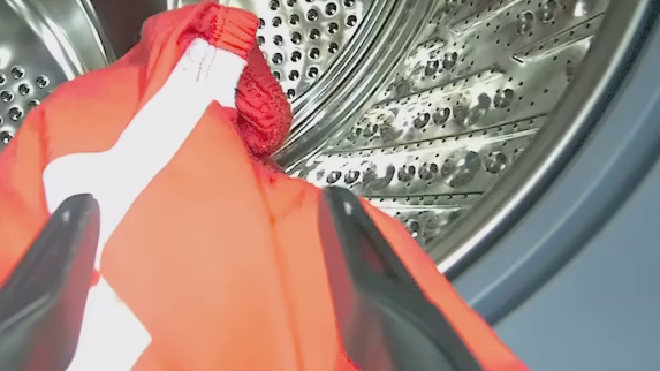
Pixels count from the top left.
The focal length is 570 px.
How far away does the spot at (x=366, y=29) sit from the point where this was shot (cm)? 46.8 centimetres.
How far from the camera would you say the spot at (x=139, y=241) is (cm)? 13.7 centimetres.
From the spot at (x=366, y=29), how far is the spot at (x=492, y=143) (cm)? 15.9 centimetres.
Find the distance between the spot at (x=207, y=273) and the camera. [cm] 13.3 centimetres.
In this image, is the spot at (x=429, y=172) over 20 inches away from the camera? No.
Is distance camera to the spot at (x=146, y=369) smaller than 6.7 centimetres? No.
